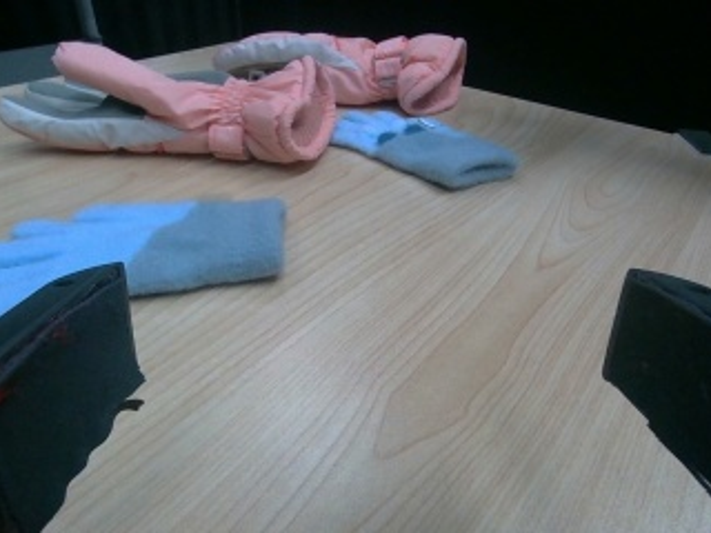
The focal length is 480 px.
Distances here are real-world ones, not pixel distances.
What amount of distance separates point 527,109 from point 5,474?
17.24 inches

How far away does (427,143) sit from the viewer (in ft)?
1.010

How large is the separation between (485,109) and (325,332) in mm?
303

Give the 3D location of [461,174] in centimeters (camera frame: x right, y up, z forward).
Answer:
(6.1, 5.4, 28.6)

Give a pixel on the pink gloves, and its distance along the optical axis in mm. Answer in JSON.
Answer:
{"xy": [221, 105], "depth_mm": 286}

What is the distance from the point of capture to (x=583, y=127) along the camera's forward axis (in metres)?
0.389

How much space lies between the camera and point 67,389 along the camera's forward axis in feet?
0.230

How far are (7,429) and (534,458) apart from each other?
0.137 metres

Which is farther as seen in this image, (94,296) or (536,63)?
(536,63)

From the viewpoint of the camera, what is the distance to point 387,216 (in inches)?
10.19

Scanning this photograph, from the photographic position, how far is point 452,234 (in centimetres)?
24.8

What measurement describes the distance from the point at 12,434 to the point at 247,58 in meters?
0.375

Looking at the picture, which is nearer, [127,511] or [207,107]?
[127,511]

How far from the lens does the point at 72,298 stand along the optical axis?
7.4 cm

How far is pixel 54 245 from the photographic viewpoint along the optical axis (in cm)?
20.4

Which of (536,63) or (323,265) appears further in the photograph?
(536,63)

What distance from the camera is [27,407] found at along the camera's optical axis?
0.062 metres

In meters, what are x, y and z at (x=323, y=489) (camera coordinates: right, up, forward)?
(-0.009, -0.062, 0.134)
